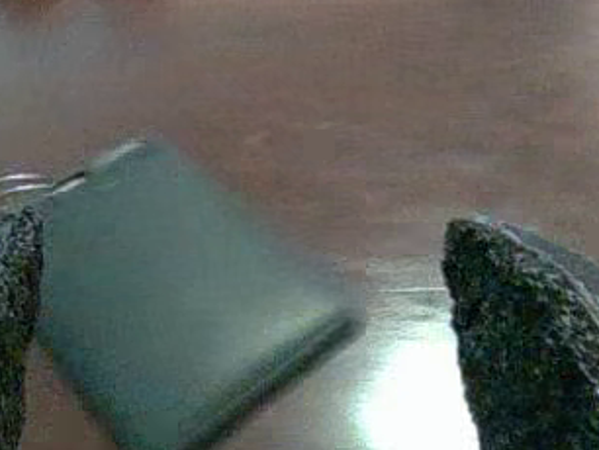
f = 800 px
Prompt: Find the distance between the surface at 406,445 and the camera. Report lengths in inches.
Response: 7in

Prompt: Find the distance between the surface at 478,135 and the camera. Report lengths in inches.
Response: 9in

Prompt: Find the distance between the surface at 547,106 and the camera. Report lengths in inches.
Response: 10in

